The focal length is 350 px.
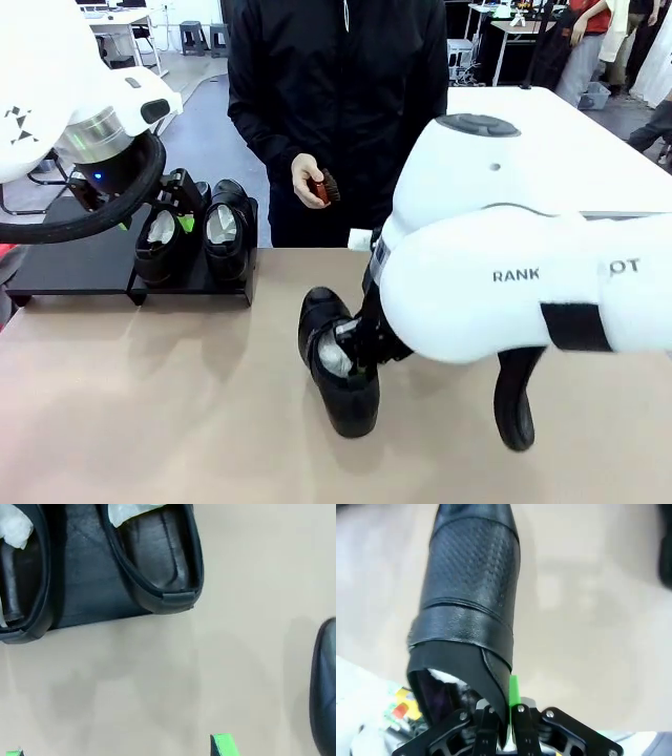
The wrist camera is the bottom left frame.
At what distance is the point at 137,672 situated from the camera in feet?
1.325

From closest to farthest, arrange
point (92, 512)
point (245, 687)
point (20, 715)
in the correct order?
point (92, 512), point (20, 715), point (245, 687)

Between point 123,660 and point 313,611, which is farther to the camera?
point 313,611

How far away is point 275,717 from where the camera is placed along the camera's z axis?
1.384ft

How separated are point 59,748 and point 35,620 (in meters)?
0.206

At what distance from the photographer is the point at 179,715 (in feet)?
1.335

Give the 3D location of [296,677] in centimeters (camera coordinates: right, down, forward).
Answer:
(16.8, 5.8, 42.8)

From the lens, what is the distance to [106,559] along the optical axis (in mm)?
332

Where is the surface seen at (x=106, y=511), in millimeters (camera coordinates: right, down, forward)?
(-44, -90, 248)

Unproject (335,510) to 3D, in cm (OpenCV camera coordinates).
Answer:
(25.0, -17.6, 45.0)

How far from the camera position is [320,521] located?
0.445m

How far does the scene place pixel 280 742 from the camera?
0.421 metres

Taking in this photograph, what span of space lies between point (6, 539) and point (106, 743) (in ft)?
0.845

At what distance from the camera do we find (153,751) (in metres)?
0.401

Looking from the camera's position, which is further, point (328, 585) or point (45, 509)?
point (328, 585)

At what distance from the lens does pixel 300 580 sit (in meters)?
0.435

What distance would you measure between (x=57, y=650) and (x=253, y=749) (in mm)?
274

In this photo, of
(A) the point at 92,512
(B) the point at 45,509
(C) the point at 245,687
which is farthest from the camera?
(C) the point at 245,687

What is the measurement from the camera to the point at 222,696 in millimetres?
415

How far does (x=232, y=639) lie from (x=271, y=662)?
2.33 inches

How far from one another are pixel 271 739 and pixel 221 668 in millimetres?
116

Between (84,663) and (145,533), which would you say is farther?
(84,663)
